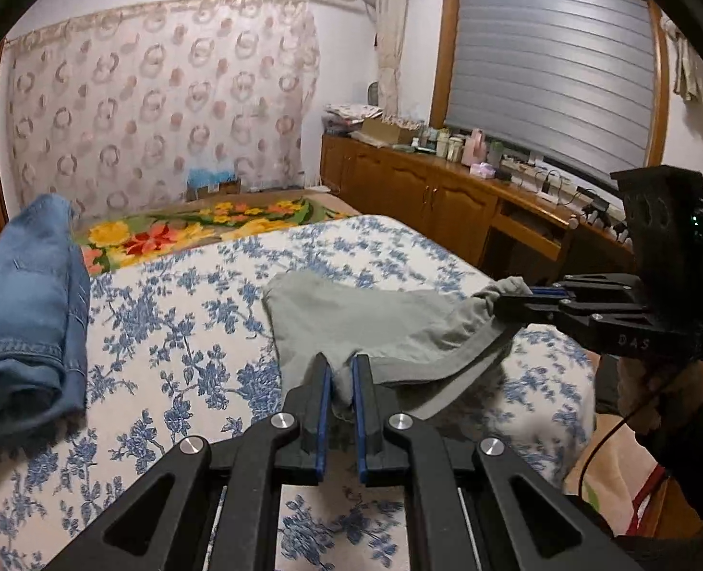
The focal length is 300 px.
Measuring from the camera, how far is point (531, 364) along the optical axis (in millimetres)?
274

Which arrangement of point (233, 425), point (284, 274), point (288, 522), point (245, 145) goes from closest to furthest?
point (288, 522), point (233, 425), point (284, 274), point (245, 145)

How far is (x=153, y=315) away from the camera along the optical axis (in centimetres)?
26.1

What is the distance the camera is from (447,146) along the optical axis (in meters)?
1.614

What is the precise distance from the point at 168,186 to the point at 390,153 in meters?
1.413

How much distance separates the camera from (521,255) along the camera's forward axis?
4.235ft

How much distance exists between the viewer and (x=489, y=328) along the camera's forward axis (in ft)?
0.501

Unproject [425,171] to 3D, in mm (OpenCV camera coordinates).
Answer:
(393, -604, 1468)

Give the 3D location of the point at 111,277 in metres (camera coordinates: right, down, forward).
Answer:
(-0.313, -0.013, 0.297)

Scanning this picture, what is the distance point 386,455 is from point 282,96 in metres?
2.158

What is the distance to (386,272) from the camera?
0.386 metres

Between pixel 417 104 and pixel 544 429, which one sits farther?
pixel 417 104

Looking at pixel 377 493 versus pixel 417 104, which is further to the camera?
pixel 417 104

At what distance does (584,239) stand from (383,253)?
620 mm

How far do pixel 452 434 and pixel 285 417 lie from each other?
180mm

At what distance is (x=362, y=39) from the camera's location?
68.25 inches

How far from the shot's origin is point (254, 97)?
1.607m

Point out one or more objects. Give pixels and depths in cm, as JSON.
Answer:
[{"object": "bed", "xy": [197, 354], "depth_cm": 23.3}, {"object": "grey pants", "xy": [350, 316], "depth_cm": 28.2}]
